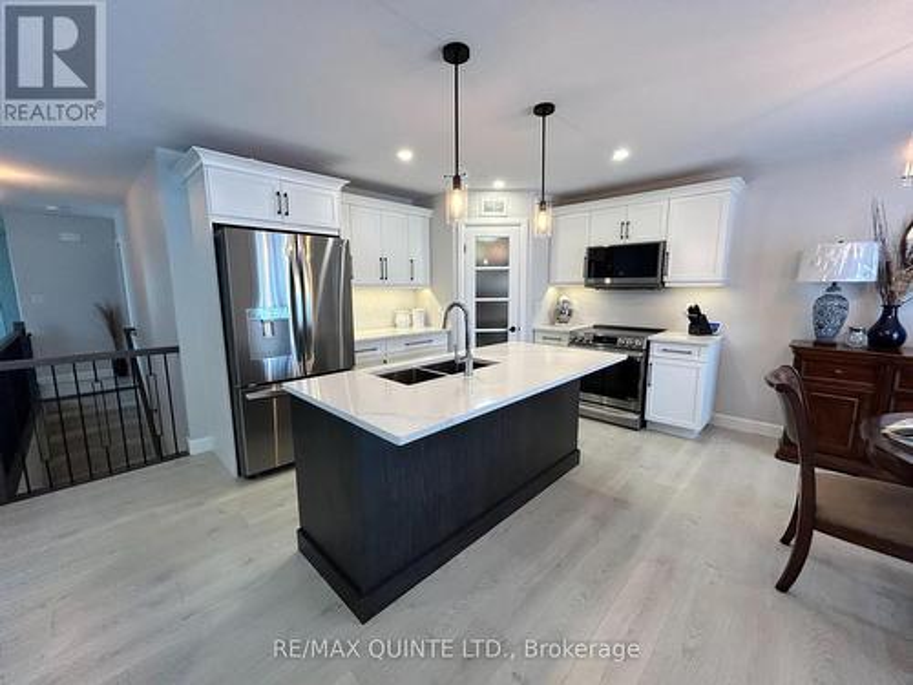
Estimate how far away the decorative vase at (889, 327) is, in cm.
282.6
